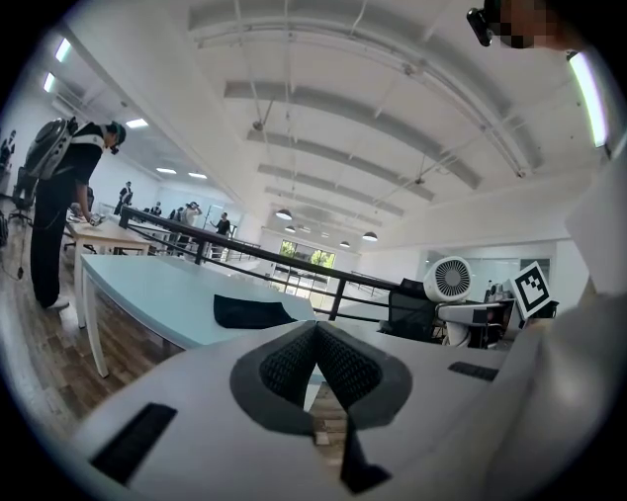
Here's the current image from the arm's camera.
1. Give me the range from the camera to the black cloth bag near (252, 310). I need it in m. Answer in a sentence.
The distance from the camera to the black cloth bag near (252, 310) is 0.629 m.
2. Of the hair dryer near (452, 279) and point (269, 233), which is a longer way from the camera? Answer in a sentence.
Seen from the camera, of the hair dryer near (452, 279) and point (269, 233) the further one is point (269, 233).
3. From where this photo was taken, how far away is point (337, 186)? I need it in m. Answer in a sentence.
Point (337, 186) has a depth from the camera of 5.043 m.
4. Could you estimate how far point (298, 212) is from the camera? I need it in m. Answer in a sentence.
The distance between the lens and point (298, 212) is 5.862 m.
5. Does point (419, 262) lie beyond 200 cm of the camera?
Yep
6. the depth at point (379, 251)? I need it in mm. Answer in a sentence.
The distance from the camera to point (379, 251) is 6179 mm.
